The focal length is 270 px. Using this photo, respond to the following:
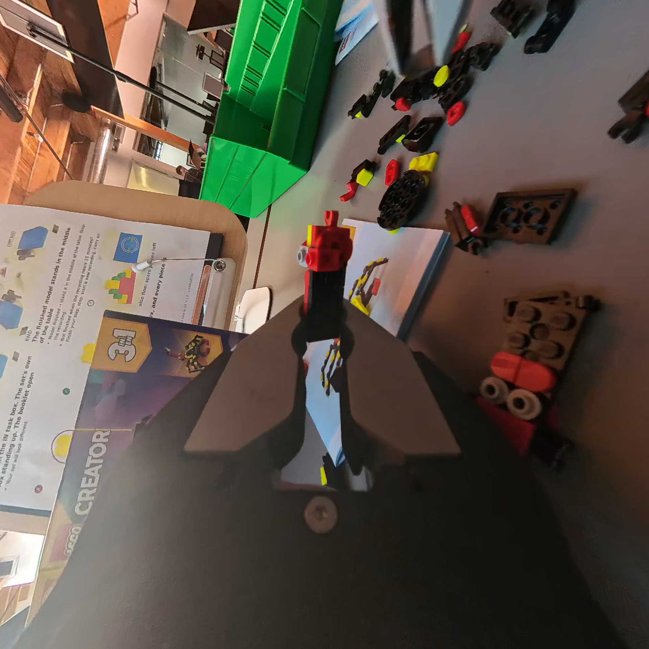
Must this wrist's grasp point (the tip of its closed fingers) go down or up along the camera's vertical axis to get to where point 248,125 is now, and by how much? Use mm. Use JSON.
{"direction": "up", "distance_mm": 358}

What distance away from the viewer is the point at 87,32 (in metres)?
3.793

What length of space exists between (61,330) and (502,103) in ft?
1.240

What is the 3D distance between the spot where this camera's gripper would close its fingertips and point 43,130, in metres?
7.242

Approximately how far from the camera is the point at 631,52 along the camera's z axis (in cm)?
7.8

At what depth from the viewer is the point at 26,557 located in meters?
4.417

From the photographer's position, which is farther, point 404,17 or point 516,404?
point 404,17

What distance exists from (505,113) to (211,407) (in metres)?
0.153

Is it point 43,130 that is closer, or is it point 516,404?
point 516,404

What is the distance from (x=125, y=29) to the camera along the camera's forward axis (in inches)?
189.77

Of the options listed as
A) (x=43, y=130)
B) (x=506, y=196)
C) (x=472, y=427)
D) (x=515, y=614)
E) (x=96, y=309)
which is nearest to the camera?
(x=515, y=614)

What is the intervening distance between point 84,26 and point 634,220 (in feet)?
21.033

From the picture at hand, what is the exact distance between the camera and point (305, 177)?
12.35 inches

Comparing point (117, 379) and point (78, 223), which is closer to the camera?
point (117, 379)

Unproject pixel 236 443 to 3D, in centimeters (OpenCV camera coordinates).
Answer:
(-2.1, 2.9, 6.6)

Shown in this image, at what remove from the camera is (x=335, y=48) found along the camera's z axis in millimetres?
299

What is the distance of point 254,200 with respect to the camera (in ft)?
1.394

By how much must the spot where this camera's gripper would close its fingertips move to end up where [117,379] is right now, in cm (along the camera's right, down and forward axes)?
(-13.6, 5.1, 2.6)

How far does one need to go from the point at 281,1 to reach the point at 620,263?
0.452 m

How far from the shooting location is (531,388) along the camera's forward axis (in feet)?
0.241

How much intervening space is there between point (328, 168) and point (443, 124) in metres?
0.141

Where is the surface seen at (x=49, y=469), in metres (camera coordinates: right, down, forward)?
(-0.252, 0.132, 0.249)

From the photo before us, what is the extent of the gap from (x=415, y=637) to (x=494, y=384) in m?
0.062

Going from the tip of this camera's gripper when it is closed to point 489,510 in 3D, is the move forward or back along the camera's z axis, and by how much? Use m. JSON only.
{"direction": "back", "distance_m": 0.098}

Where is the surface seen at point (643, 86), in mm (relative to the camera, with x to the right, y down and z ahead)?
(81, -60, 69)

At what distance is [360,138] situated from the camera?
0.705 feet

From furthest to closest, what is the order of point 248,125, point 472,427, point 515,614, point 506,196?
point 248,125, point 506,196, point 472,427, point 515,614
